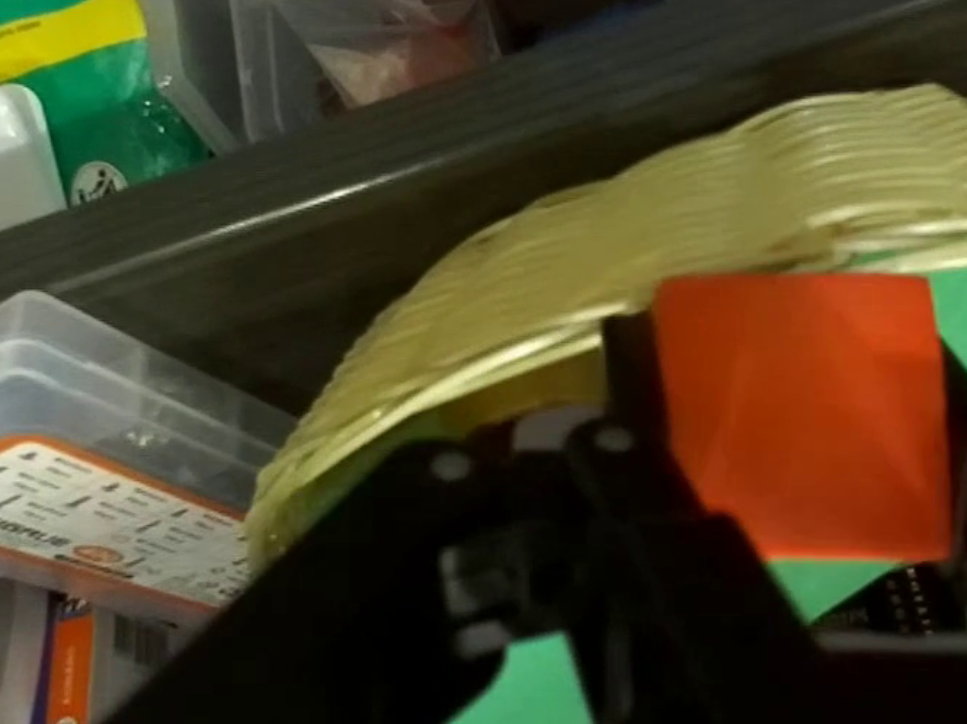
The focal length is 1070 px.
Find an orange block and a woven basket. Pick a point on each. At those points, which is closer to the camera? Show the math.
Orange block: pixel (797, 354), depth ≈ 14.8 cm
Woven basket: pixel (913, 179), depth ≈ 19.3 cm
Depths: 14.8 < 19.3
Answer: orange block
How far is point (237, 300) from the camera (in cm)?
26.7
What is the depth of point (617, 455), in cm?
12.3
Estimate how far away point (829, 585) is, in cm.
23.1
